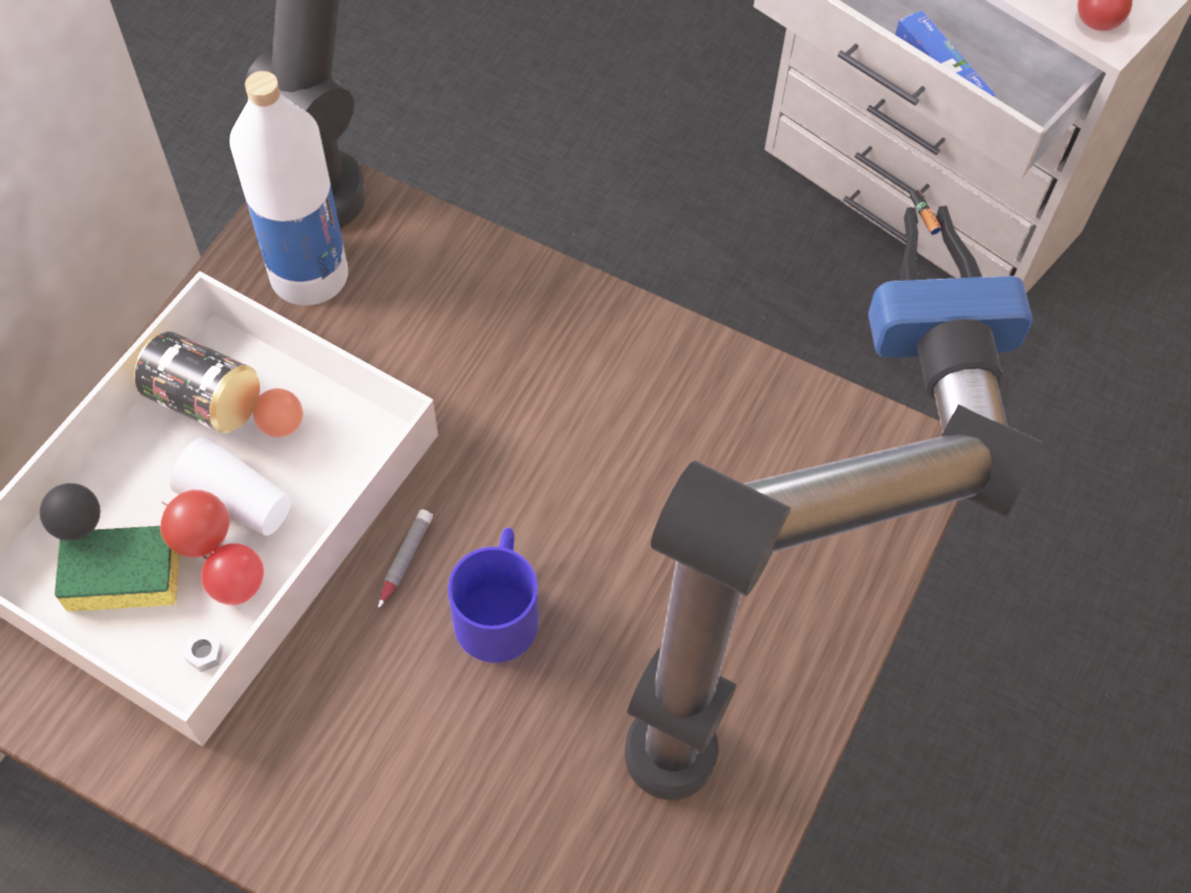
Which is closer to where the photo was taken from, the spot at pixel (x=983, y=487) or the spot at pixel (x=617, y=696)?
The spot at pixel (x=983, y=487)
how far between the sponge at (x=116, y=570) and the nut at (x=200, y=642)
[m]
Roughly 0.11 metres
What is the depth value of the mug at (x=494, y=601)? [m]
Roughly 1.53 metres
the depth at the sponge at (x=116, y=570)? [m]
Roughly 1.49 metres
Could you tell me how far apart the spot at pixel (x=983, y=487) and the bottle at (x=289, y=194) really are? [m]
Roughly 0.75 metres
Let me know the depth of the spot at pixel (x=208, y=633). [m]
Roughly 1.49 metres
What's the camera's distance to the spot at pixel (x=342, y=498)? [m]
Roughly 1.58 metres
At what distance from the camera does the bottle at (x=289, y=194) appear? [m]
Roughly 1.53 metres
